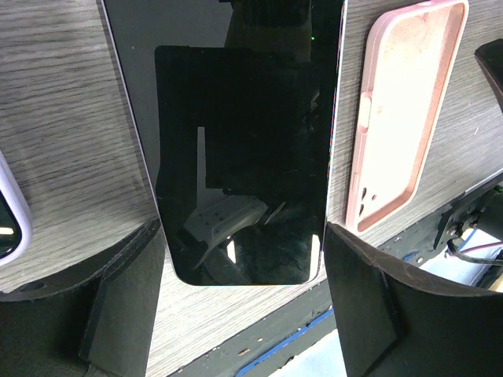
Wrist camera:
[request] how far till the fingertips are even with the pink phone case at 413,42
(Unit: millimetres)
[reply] 110 millimetres
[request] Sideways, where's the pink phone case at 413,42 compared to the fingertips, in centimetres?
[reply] 10.4 centimetres to the right
